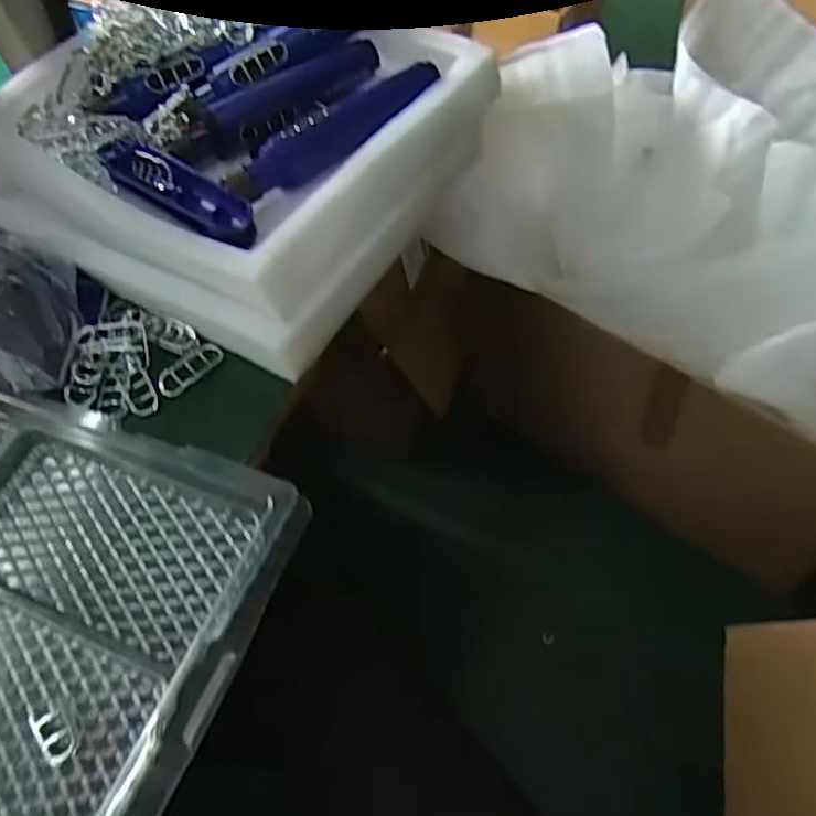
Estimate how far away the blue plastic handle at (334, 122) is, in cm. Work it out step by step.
Opposite edges: (252, 181), (439, 75)
Actual size ≈ 16.7 cm
Size in pixels = √((439 − 252)² + (181 − 75)²) = 215 px
Focal length ≈ 720 px
Distance = focal length × actual size / size in pixels = 720 × 16.7 / 215 = 55.9 cm
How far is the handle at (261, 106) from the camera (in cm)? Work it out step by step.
Opposite edges: (169, 145), (380, 64)
Actual size ≈ 18.8 cm
Size in pixels = √((380 − 169)² + (145 − 64)²) = 226 px
Distance = focal length × actual size / size in pixels = 720 × 18.8 / 226 = 59.9 cm
